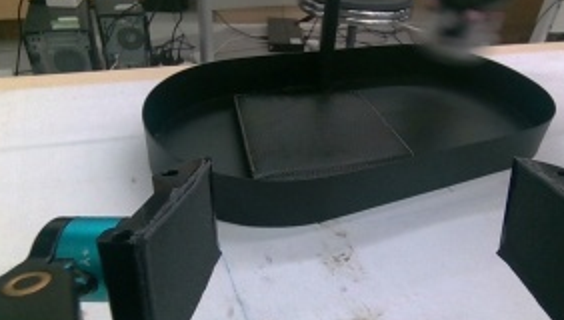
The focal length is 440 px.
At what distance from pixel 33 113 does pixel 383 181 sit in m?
0.243

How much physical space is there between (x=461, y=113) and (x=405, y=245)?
0.560 ft

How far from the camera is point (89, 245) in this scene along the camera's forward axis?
0.080 m

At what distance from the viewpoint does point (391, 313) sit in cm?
18.4

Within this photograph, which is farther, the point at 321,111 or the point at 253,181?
the point at 321,111

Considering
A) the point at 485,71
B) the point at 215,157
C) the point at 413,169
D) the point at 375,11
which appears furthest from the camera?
the point at 375,11

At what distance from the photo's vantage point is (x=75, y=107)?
325mm

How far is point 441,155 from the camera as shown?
242 mm

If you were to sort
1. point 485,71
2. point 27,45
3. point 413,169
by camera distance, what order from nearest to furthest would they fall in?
1. point 413,169
2. point 485,71
3. point 27,45

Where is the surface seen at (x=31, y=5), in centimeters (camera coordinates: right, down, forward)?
(-77.5, -48.0, 144.7)

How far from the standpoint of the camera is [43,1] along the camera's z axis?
1463 mm

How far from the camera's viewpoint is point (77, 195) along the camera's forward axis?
0.244 metres

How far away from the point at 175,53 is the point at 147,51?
43.2 cm

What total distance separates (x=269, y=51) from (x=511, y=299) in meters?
2.143

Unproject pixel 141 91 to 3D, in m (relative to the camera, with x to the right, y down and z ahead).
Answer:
(-0.108, -0.053, 0.352)

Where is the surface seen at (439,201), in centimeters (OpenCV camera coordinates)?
(9.4, 2.4, 25.0)

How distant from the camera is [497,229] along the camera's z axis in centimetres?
23.2

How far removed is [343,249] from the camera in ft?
0.708

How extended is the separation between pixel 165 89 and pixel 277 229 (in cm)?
13.0

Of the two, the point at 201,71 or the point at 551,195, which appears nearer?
the point at 551,195

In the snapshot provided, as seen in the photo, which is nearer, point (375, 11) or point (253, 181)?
point (253, 181)

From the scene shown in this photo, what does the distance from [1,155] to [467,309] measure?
0.273 meters

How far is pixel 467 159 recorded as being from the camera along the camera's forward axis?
0.254 metres
